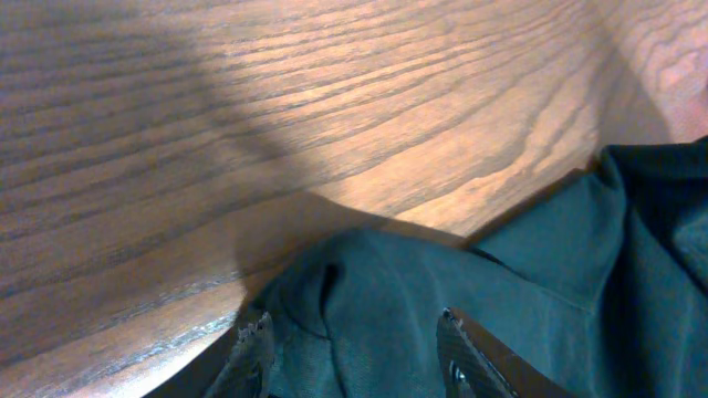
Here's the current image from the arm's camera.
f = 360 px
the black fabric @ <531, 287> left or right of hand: right
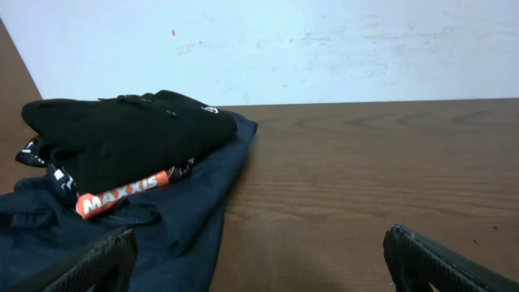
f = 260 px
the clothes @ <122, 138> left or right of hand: left
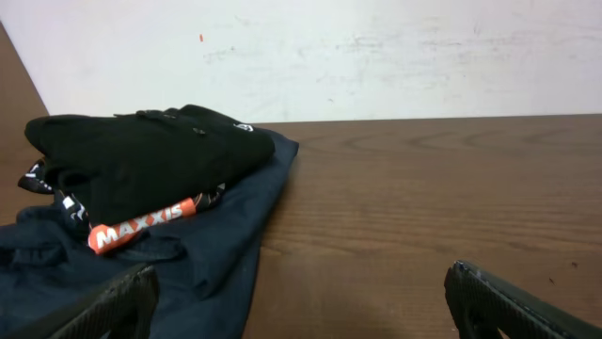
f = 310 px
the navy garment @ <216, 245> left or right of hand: left
